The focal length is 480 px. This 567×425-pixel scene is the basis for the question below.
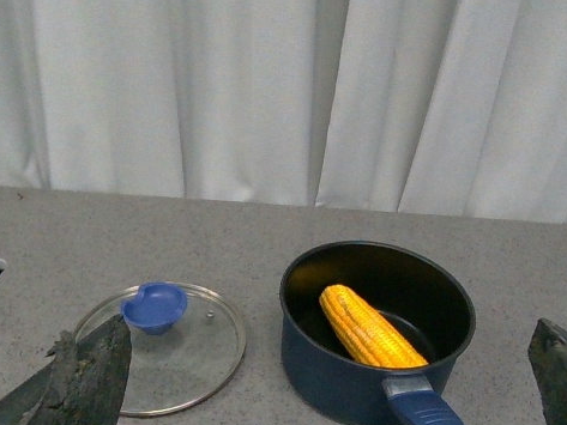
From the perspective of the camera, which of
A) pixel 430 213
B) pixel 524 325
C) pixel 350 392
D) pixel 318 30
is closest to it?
pixel 350 392

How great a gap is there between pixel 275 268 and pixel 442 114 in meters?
0.296

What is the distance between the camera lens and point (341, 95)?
0.614m

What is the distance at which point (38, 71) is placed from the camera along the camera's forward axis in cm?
64.0

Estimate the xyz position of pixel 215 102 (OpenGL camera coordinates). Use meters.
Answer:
(-0.093, 0.149, -0.660)

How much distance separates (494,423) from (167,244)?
0.421 meters

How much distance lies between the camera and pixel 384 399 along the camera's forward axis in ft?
1.193

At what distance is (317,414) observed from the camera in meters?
0.404

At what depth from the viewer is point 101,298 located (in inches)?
20.50

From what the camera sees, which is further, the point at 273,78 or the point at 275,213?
the point at 275,213

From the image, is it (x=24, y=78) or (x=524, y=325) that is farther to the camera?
(x=24, y=78)

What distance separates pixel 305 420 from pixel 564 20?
1.812 ft

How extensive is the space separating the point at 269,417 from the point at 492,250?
408mm

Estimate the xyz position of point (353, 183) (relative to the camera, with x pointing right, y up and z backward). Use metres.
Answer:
(0.101, 0.041, -0.700)

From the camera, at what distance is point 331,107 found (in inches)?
25.45

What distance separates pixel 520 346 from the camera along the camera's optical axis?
493 mm

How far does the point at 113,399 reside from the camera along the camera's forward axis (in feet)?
0.284

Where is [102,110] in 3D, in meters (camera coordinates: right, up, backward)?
(-0.247, 0.139, -0.663)

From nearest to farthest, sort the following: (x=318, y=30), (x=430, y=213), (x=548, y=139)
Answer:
1. (x=318, y=30)
2. (x=548, y=139)
3. (x=430, y=213)

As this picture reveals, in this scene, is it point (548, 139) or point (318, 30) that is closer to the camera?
point (318, 30)

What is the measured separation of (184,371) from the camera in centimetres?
43.5

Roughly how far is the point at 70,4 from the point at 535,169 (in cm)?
65.2

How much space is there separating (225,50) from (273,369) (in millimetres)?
401
